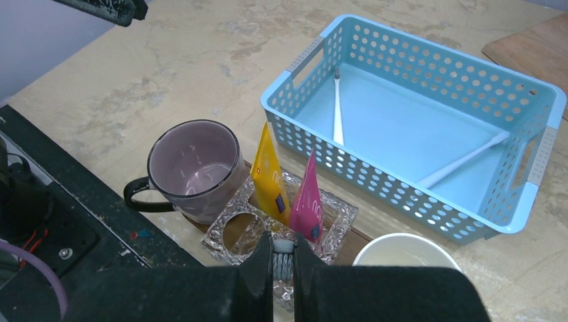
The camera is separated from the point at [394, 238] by 0.215m.
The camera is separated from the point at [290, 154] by 0.406m.
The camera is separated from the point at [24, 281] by 0.337m.
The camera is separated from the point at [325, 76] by 0.457m.
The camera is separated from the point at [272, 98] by 0.356m.
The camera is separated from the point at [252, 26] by 0.558m.
